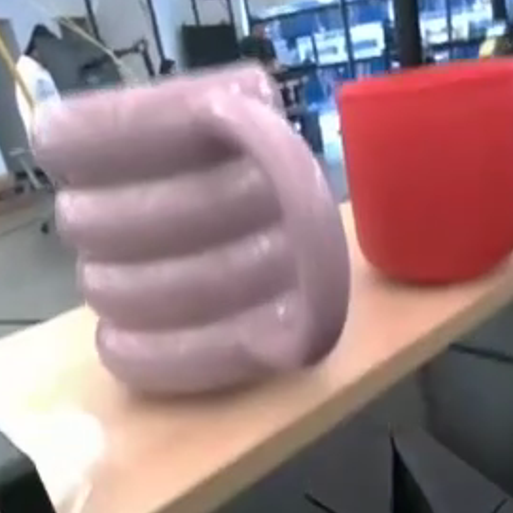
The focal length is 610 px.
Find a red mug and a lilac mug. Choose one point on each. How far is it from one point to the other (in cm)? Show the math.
Red mug: pixel (434, 120), depth ≈ 25.0 cm
Lilac mug: pixel (195, 205), depth ≈ 19.1 cm
Gap across the image ≈ 9.7 cm
Depth gap = 25.0 − 19.1 = 5.9 cm
Total distance = √(gap across the image² + depth gap²) = √(9.7² + 5.9²) = 11.4 cm
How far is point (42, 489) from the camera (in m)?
0.142
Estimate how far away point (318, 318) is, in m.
0.172
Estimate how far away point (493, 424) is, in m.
0.435
